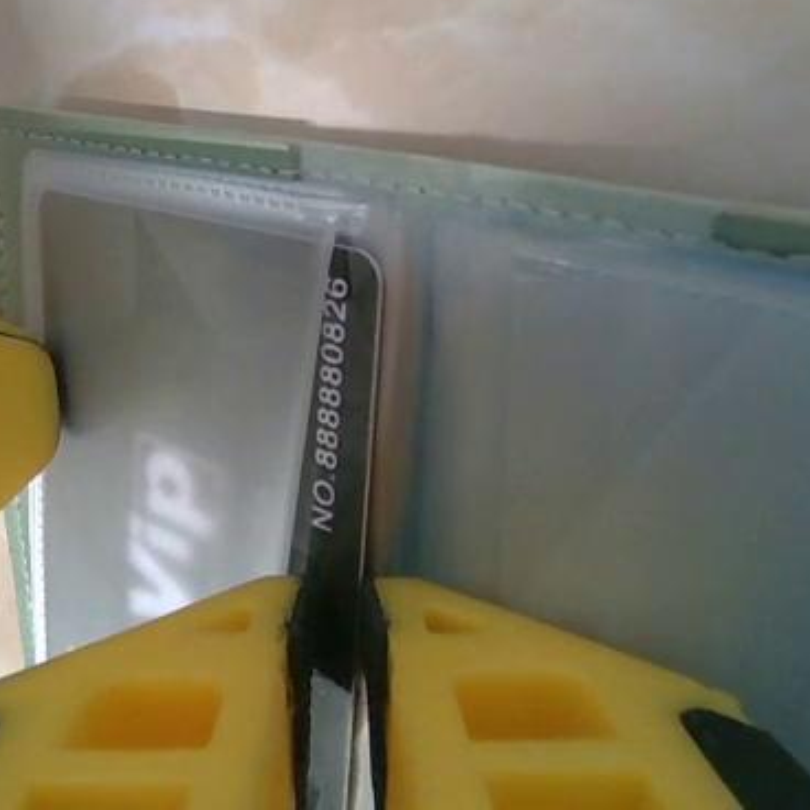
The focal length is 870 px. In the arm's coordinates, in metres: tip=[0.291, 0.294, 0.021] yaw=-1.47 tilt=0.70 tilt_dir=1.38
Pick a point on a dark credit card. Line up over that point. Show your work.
Dark credit card: at (351, 392)
Spot straight below the gripper: (340, 618)
Gap right in the picture ≈ 0.000 m
Gap up in the picture ≈ 0.025 m
Picture right, in the arm's axes = (cos(yaw), sin(yaw)) = (cos(-1.47), sin(-1.47)) = (0.101, -0.995)
Picture up, in the arm's axes = (-sin(yaw), cos(yaw)) = (0.995, 0.101)
Move = gap right × picture right + gap up × picture up = 0.000 × (0.101, -0.995) + 0.025 × (0.995, 0.101) = (0.025, 0.003) m
Target = tip + move = (0.291, 0.294) + (0.025, 0.003) = (0.316, 0.297) m
Distance to move = √(0.025² + 0.003²) = 0.025 m
Lined up to begin with (within 0.02 m)? 0.025 ≥ 0.02, so no
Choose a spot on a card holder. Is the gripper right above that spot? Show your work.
Card holder: at (161, 155)
Spot straight below the gripper: (340, 618)
Gap right in the picture ≈ -0.033 m
Gap up in the picture ≈ 0.047 m
Picture right, in the arm's axes = (cos(yaw), sin(yaw)) = (cos(-1.47), sin(-1.47)) = (0.101, -0.995)
Picture up, in the arm's axes = (-sin(yaw), cos(yaw)) = (0.995, 0.101)
Move = gap right × picture right + gap up × picture up = -0.033 × (0.101, -0.995) + 0.047 × (0.995, 0.101) = (0.043, 0.038) m
Target = tip + move = (0.291, 0.294) + (0.043, 0.038) = (0.334, 0.332) m
Distance to move = √(0.043² + 0.038²) = 0.057 m
Lined up (within 0.02 m)? 0.057 ≥ 0.02, so no
